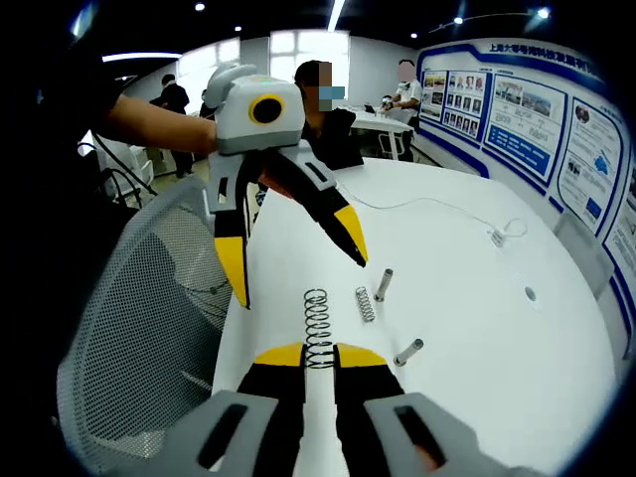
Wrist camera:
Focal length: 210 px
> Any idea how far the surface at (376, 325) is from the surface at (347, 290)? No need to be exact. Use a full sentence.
A straight line from the surface at (376, 325) to the surface at (347, 290) would be 7 cm long.
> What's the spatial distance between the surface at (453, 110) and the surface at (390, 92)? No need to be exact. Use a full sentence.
The distance from the surface at (453, 110) to the surface at (390, 92) is 175 cm.
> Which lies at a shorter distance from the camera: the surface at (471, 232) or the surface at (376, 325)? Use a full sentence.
Of the surface at (471, 232) and the surface at (376, 325), the one in front from the camera's view is the surface at (376, 325).
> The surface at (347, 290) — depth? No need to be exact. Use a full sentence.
The camera depth at the surface at (347, 290) is 30 cm.
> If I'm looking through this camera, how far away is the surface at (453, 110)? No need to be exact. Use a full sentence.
The distance from the camera to the surface at (453, 110) is 240 cm.
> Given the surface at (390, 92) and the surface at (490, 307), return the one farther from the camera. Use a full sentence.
Between the surface at (390, 92) and the surface at (490, 307), the object deeper in the scene is the surface at (390, 92).
